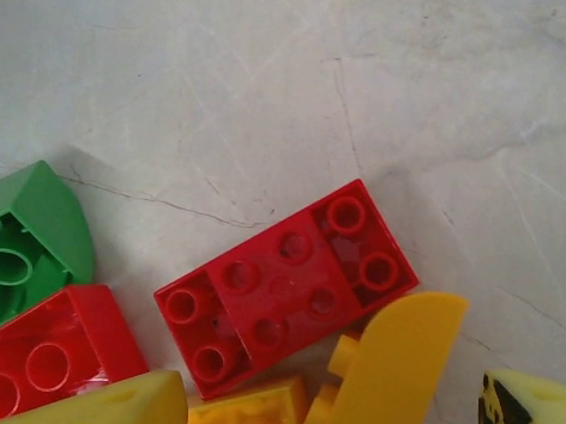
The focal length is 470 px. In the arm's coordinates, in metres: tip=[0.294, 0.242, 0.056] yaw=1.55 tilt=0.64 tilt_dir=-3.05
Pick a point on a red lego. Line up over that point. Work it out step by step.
Red lego: at (327, 265)
Going straight down, the gripper lands at: (336, 384)
Offset right in the picture ≈ -0.003 m
Offset up in the picture ≈ 0.028 m
Picture right, in the arm's axes = (cos(yaw), sin(yaw)) = (cos(1.55), sin(1.55)) = (0.021, 1.000)
Picture up, in the arm's axes = (-sin(yaw), cos(yaw)) = (-1.000, 0.021)
Move = offset right × picture right + offset up × picture up = -0.003 × (0.021, 1.000) + 0.028 × (-1.000, 0.021) = (-0.028, -0.002) m
Target = tip + move = (0.294, 0.242) + (-0.028, -0.002) = (0.266, 0.240) m
Distance to move = √((-0.028)² + (-0.002)²) = 0.028 m
Lined up already (within 0.02 m)? 0.028 ≥ 0.02, so no
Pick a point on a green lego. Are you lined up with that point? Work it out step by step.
Green lego: at (19, 243)
Going straight down, the gripper lands at: (336, 384)
Offset right in the picture ≈ -0.090 m
Offset up in the picture ≈ 0.035 m
Picture right, in the arm's axes = (cos(yaw), sin(yaw)) = (cos(1.55), sin(1.55)) = (0.021, 1.000)
Picture up, in the arm's axes = (-sin(yaw), cos(yaw)) = (-1.000, 0.021)
Move = offset right × picture right + offset up × picture up = -0.090 × (0.021, 1.000) + 0.035 × (-1.000, 0.021) = (-0.037, -0.089) m
Target = tip + move = (0.294, 0.242) + (-0.037, -0.089) = (0.257, 0.153) m
Distance to move = √((-0.037)² + (-0.089)²) = 0.096 m
Lined up (within 0.02 m)? 0.096 ≥ 0.02, so no
